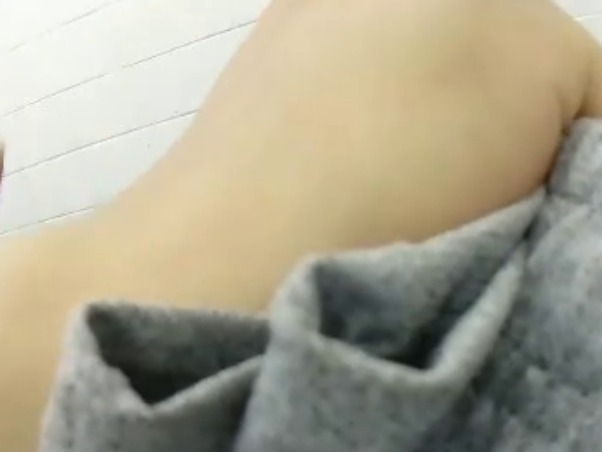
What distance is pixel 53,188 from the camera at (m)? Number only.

1.86

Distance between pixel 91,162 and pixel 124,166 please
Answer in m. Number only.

0.11

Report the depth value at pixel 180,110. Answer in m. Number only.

1.74

